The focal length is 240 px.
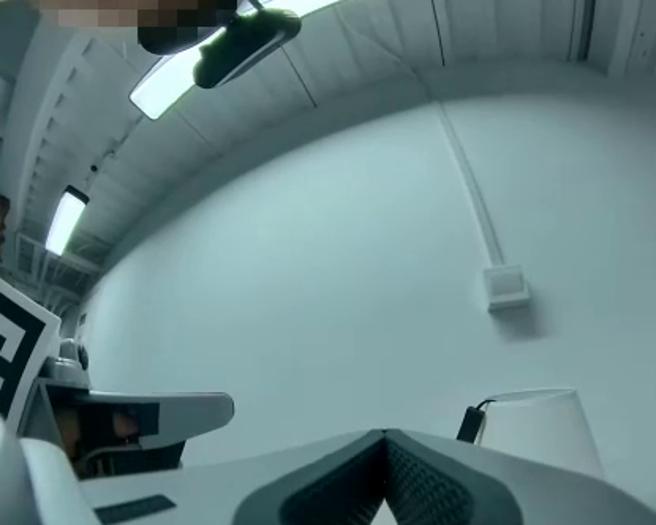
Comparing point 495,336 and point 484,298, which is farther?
point 484,298

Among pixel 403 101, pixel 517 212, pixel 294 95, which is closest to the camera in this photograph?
pixel 517 212

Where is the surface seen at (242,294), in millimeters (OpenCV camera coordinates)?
(-294, 104, 818)

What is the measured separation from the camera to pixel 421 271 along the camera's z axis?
0.548 meters

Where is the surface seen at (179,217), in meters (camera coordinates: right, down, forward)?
(-0.911, -0.295, 1.430)

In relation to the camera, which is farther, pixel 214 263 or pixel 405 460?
pixel 214 263

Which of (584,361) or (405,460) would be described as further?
(584,361)

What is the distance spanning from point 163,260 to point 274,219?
82.9 cm

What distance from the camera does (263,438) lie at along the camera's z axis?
21.39 inches

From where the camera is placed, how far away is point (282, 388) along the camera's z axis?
584 millimetres

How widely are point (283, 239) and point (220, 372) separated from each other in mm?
485

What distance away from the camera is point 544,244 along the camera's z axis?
1.399ft

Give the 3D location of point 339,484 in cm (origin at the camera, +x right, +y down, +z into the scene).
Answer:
(0.0, 7.5, 6.1)

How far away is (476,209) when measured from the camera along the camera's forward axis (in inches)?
21.68

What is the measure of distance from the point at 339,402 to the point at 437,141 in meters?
0.855

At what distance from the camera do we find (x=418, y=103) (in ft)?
2.948

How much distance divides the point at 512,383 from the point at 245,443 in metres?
0.707

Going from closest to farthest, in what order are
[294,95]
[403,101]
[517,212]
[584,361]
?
[584,361] < [517,212] < [403,101] < [294,95]

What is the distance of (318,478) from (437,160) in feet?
2.708

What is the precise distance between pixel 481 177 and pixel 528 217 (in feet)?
0.606

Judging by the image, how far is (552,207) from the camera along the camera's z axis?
45.2 centimetres

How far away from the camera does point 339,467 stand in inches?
2.52

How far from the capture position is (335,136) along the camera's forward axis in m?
1.012
